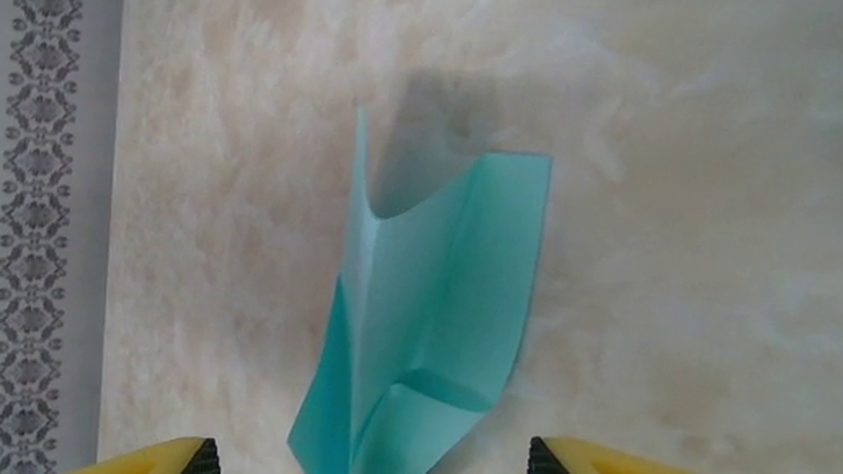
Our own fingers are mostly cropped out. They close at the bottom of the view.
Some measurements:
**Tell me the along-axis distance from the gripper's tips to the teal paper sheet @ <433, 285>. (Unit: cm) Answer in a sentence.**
For the fingertips to be even with the teal paper sheet @ <433, 285>, the arm must advance 15 centimeters.

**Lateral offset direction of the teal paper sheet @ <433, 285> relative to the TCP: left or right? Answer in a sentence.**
To line up with the teal paper sheet @ <433, 285>, the gripper must shift right.

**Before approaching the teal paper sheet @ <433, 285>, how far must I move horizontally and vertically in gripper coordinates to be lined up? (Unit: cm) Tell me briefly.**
Move 2 centimeters to the right and 6 centimeters down.

